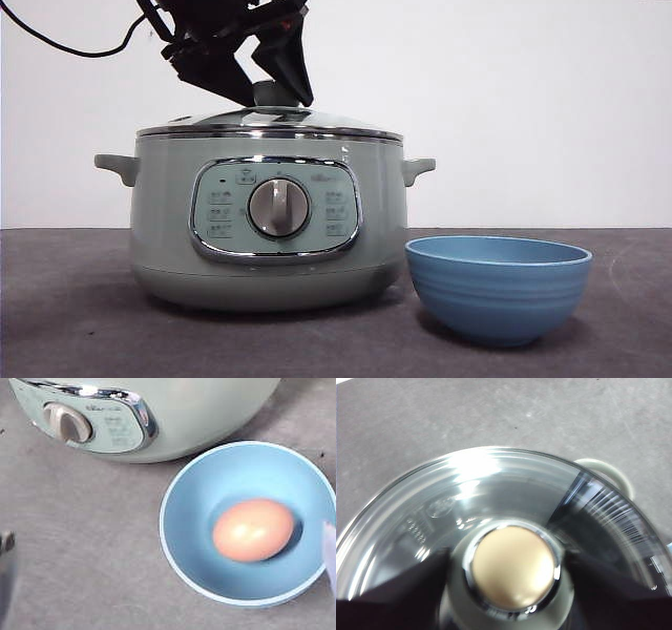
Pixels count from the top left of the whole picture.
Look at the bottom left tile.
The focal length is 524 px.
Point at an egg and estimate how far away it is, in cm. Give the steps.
Pixel: (251, 530)
Opposite edges: (212, 530), (293, 530)
Span in the image = 293 - 212 = 81 px
Actual span ~ 5.7 cm
Distance = focal length * actual span / span in the image = 524 * 5.7 / 81 = 36.9 cm
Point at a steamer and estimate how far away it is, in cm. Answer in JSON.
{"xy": [190, 390], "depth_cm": 36.5}
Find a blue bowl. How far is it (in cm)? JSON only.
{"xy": [190, 565], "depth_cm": 36.3}
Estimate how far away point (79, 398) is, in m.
0.360
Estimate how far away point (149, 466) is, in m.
0.457
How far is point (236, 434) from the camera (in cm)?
45.9
